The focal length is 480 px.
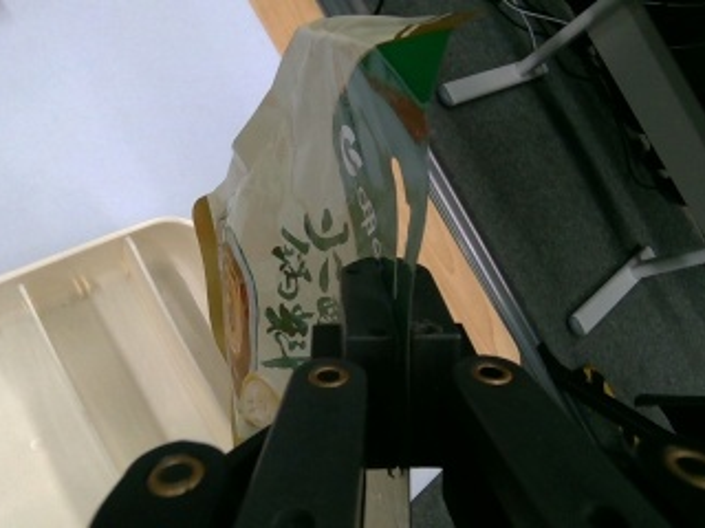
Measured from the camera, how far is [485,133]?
1.452 m

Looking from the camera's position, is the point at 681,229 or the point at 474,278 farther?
the point at 681,229

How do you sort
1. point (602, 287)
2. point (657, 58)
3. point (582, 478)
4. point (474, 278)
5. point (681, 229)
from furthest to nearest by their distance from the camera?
point (681, 229)
point (602, 287)
point (657, 58)
point (474, 278)
point (582, 478)

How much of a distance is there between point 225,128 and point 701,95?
4.908 ft

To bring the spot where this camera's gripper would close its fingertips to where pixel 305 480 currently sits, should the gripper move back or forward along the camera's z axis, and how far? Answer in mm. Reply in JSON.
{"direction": "back", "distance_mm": 60}

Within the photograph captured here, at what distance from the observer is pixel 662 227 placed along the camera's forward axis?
175.5cm

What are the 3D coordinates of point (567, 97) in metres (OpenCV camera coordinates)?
(0.747, -0.581, 1.681)

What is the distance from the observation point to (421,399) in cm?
7.9

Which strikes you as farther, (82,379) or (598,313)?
(598,313)

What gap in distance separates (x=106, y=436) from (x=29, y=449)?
0.112 ft

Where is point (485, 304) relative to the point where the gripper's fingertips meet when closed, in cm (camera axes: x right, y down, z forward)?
(11.0, 2.9, 30.8)

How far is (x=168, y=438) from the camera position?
26.1 cm

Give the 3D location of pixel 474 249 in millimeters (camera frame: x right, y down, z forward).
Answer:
(333, -40, 1320)

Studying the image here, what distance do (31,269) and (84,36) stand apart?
17.4 centimetres

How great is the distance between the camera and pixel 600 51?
1403mm

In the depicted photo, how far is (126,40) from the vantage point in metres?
0.308

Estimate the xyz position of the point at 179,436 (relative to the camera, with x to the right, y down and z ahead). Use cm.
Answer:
(-9.7, 9.6, 26.4)

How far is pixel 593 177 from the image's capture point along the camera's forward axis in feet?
5.386

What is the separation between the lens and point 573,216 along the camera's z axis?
60.74 inches

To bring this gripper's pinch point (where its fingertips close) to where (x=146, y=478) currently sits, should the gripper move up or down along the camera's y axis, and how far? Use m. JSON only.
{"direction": "down", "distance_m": 0.018}

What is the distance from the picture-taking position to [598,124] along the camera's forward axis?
1733 mm

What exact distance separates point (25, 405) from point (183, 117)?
194 millimetres

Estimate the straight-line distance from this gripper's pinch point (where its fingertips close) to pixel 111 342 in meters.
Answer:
0.205

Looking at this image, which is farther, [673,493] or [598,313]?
[598,313]

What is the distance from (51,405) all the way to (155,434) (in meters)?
0.054

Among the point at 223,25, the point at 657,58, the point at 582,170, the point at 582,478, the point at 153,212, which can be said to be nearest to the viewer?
the point at 582,478

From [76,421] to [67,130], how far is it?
166 millimetres
